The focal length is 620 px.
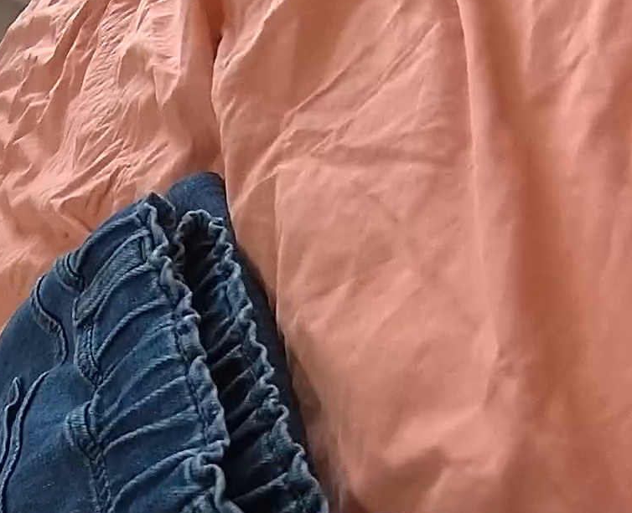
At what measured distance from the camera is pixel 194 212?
25.2cm

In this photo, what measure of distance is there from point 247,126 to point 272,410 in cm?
13.8

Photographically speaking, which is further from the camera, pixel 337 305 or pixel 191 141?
pixel 191 141

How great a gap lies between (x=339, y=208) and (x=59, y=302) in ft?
0.476

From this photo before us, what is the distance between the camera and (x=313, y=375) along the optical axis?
0.198 meters

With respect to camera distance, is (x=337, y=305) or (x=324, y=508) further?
(x=337, y=305)

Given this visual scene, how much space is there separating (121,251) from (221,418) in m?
0.098

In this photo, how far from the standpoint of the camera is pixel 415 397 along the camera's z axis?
16.6 centimetres

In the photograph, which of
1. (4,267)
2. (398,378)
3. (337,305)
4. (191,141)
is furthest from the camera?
(4,267)

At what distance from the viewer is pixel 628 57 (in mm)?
162

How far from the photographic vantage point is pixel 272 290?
230 mm

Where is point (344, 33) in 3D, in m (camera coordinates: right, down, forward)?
(0.014, -0.098, 0.264)

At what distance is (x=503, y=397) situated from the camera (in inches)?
5.72

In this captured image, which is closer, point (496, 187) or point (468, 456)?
point (468, 456)

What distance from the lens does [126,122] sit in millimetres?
389

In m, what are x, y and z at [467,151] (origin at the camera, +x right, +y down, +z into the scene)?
(0.048, -0.034, 0.193)

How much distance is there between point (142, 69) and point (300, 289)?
0.245 m

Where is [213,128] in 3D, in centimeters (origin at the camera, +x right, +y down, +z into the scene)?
(-4.8, -6.4, 30.1)

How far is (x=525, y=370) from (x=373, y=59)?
0.484 feet

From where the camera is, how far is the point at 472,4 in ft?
0.685

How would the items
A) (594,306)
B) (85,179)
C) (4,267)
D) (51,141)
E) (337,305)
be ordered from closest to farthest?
(594,306) → (337,305) → (85,179) → (4,267) → (51,141)

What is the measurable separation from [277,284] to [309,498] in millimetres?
85

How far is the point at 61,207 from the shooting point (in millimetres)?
381
